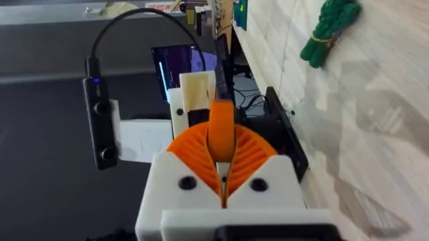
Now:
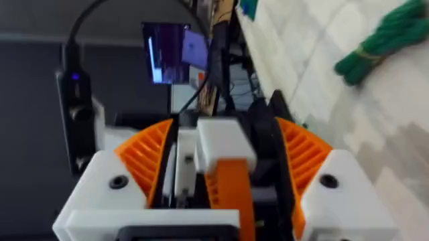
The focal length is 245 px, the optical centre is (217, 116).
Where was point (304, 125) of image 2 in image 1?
[292, 112]
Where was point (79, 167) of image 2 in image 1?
[102, 157]
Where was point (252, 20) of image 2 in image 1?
[245, 30]
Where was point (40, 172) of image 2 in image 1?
[70, 198]
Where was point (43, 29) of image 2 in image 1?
[64, 67]
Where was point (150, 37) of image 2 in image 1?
[160, 62]
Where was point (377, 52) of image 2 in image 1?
[325, 36]
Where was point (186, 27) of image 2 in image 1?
[193, 47]
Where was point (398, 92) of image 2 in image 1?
[348, 65]
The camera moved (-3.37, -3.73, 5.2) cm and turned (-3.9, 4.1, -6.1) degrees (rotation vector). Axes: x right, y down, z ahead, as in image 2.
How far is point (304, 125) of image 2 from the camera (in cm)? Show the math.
Same point in image 1: (292, 112)
Lens distortion: small
Without the rotation = (292, 112) rotated by (3.9, -4.1, 6.1) degrees = (274, 102)
Parallax in x = 274 - 304 = -30 px
Pixels from centre = 274 - 217 = 57 px
Depth = (focal length * move right - pixels from centre * move ahead) / parallax = (245 * (-3.37) - 57 * 5.2) / (-30) = (-825.65 - 296.4) / (-30) = -1122.05 / (-30) = 37.4 cm
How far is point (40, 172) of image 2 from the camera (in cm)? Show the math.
Same point in image 1: (70, 198)
Lens distortion: small
Without the rotation = (70, 198) rotated by (3.9, -4.1, 6.1) degrees = (41, 166)
Parallax in y = 166 - 172 = -6 px, too small to triangulate
Depth by eye ≈ 198.2 cm
